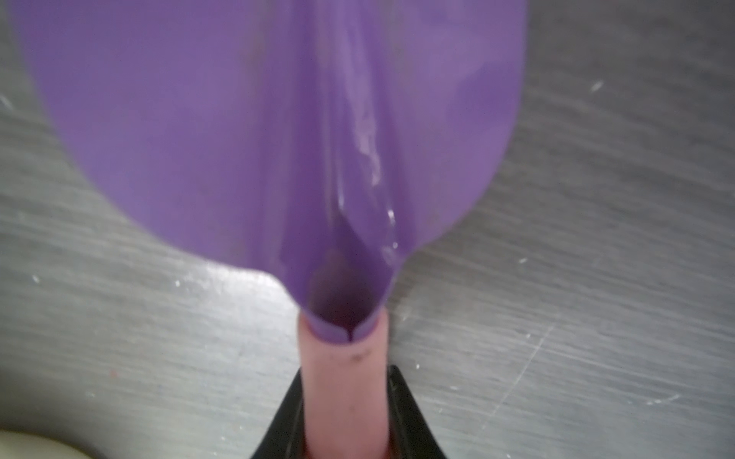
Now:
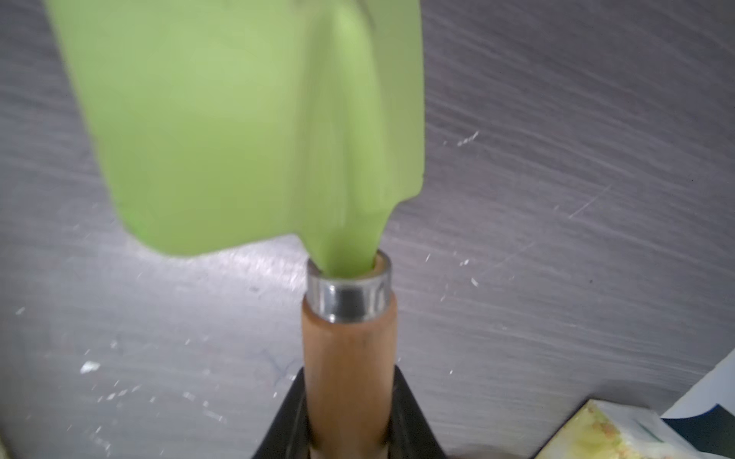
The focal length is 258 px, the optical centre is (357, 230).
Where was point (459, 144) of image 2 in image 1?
[647, 404]
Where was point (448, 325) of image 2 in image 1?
out of view
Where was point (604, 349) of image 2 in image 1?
out of view
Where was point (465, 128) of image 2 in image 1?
[660, 393]
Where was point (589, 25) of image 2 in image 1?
out of view
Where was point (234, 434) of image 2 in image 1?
out of view
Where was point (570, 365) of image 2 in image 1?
out of view
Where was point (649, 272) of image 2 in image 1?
out of view
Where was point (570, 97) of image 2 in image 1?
out of view
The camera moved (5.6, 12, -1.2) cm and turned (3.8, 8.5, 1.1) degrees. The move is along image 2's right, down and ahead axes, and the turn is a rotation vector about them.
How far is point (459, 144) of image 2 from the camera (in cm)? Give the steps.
In image 1: (647, 404)
Lens distortion: small, but non-square pixels can throw off triangulation
Depth: about 13.7 cm
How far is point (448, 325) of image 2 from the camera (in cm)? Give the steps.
In image 1: out of view, so can't triangulate
Depth: about 18.6 cm
